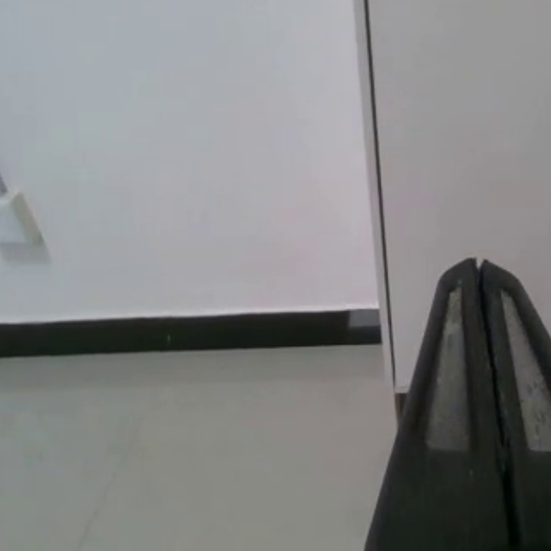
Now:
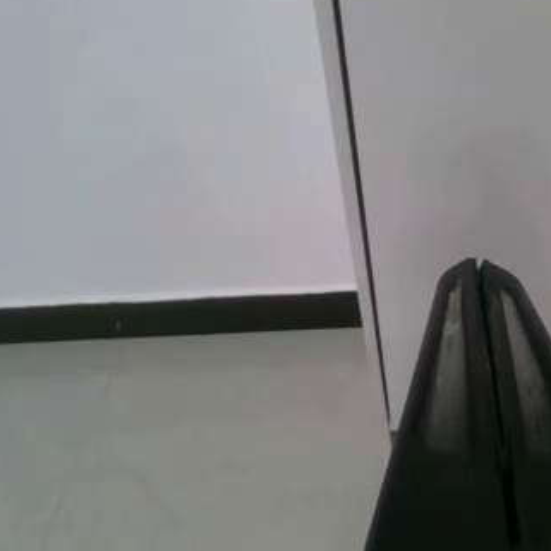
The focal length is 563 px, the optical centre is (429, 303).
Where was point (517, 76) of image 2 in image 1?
[481, 104]
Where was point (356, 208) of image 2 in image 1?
[381, 191]
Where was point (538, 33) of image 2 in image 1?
[491, 78]
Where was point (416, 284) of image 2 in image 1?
[419, 251]
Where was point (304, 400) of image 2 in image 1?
[324, 394]
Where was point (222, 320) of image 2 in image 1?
[256, 332]
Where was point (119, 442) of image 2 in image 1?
[168, 426]
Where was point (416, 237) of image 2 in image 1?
[419, 214]
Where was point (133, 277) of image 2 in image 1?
[188, 294]
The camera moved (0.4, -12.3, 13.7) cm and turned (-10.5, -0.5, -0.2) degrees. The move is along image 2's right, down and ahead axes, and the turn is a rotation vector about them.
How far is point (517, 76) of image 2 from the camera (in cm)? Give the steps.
Same point in image 1: (481, 104)
Lens distortion: small
Corrected for the turn = (481, 104) rotated by (10.5, 0.5, 0.2) degrees = (492, -22)
Parallax in y = -22 - 76 = -98 px
Pixels from centre = -22 - 303 = -325 px
Depth = (focal length * move down - pixels from centre * move ahead) / parallax = (563 * (-12.3) - (-325) * 13.7) / (-98) = (-6924.9 - (-4452.5)) / (-98) = -2472.4 / (-98) = 25.2 cm
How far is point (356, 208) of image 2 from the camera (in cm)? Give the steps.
Same point in image 1: (381, 191)
Lens distortion: small
Corrected for the turn = (381, 191) rotated by (10.5, 0.5, 0.2) degrees = (384, 78)
Parallax in y = 78 - 208 = -130 px
Pixels from centre = 78 - 303 = -225 px
Depth = (focal length * move down - pixels from centre * move ahead) / parallax = (563 * (-12.3) - (-225) * 13.7) / (-130) = (-6924.9 - (-3082.5)) / (-130) = -3842.4 / (-130) = 29.6 cm
